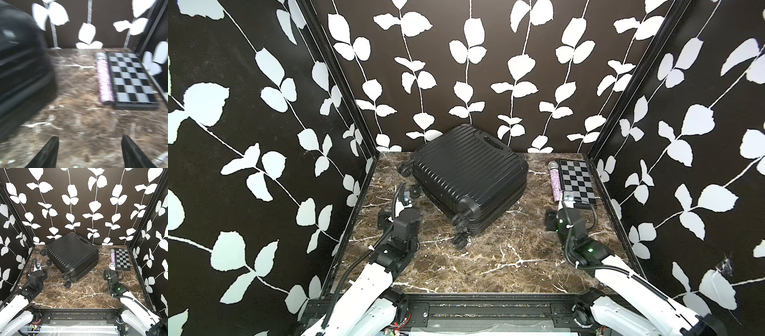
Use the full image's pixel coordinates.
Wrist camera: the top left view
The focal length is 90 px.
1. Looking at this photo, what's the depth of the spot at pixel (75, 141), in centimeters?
24.7 centimeters
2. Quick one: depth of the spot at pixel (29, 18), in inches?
7.5 inches
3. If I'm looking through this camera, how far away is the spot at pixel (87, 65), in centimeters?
43.4 centimeters
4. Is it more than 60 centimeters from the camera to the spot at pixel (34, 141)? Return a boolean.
false
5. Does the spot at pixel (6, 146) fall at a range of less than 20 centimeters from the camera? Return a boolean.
false
